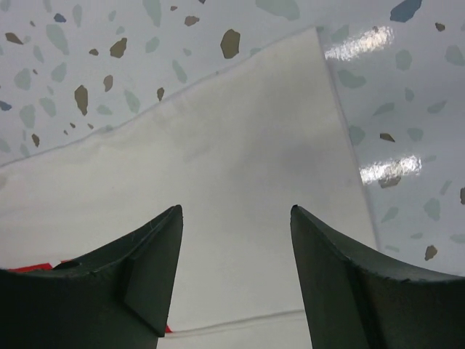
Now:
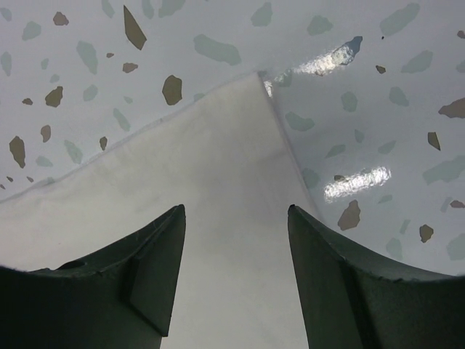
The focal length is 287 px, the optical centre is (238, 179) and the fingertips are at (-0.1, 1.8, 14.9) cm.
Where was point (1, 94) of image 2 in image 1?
[71, 44]
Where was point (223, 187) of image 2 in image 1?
[271, 141]
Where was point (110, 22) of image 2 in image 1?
out of view
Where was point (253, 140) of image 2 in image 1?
[304, 95]
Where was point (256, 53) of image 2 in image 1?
[315, 8]
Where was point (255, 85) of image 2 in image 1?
[312, 40]
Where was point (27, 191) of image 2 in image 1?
[88, 136]
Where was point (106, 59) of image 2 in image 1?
[170, 12]
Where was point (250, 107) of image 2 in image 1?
[304, 63]
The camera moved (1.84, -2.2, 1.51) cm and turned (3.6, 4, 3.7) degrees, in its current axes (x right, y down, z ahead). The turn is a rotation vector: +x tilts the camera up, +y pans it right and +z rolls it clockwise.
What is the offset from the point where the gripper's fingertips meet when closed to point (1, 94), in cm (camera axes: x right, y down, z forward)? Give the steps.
In image 1: (71, 44)
Lens distortion: small
Without the rotation = (71, 44) rotated by (-3.6, -4, -3.7) degrees = (40, 72)
Disparity in x = 40 - 1 = 39 px
Pixels from centre = 40 - 238 = -198 px
Depth = (focal length · move right - pixels from centre · move ahead) / disparity = (287 · 1.84 - (-198) · 1.51) / 39 = (528.08 - (-298.98)) / 39 = 827.06 / 39 = 21.2 cm
Right of the camera ≈ -17.8 cm
Down from the camera ≈ -6.4 cm
Offset = (right, down, depth) - fingertips = (-17.8, -6.4, 21.2) - (-0.1, 1.8, 14.9) = (-17.7, -8.2, 6.3) cm
If I closed now, would that point be between the fingertips? no
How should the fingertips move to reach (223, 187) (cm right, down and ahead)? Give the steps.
In image 1: (271, 141)
Lens distortion: small
Without the rotation = (271, 141) rotated by (-3.6, -4, -3.7) degrees = (249, 158)
Disparity in y = 158 - 187 = -29 px
Pixels from centre = 158 - 179 = -21 px
Depth = (focal length · move down - pixels from centre · move ahead) / disparity = (287 · (-2.2) - (-21) · 1.51) / (-29) = (-631.4 - (-31.71)) / (-29) = -599.69 / (-29) = 20.7 cm
Right of the camera = (x - centre x) · depth / focal length = (223 - 238) · 20.7 / 287 = -1.1 cm
Down from the camera = (y - centre y) · depth / focal length = (187 - 179) · 20.7 / 287 = 0.6 cm
Offset = (right, down, depth) - fingertips = (-1.1, 0.6, 20.7) - (-0.1, 1.8, 14.9) = (-1.0, -1.2, 5.8) cm
If I closed now, would that point be between the fingertips? no
